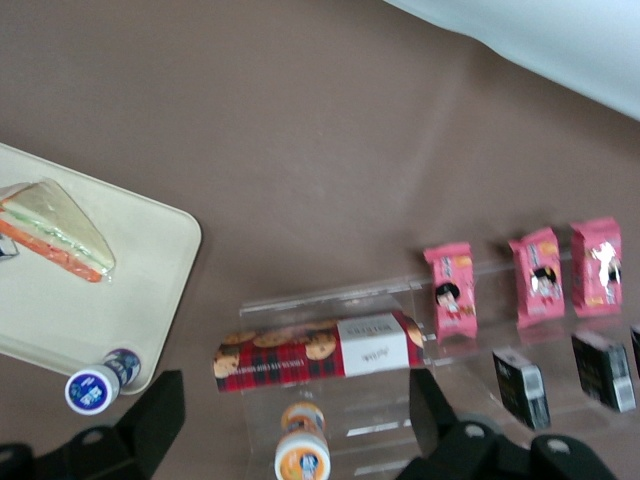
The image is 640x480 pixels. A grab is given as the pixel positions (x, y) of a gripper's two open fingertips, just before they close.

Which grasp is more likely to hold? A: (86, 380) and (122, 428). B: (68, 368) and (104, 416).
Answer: B

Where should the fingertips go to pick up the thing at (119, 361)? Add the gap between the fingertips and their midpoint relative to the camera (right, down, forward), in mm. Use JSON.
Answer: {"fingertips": [[82, 358], [121, 404]], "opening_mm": 76, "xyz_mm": [-280, 178, 481]}

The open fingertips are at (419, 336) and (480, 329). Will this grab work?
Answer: No

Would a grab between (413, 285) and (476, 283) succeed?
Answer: Yes

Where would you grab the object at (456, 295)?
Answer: [[415, 293], [476, 284]]

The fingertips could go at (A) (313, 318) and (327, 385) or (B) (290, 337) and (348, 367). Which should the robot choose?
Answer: A

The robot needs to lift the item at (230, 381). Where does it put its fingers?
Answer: [[319, 384], [320, 320]]

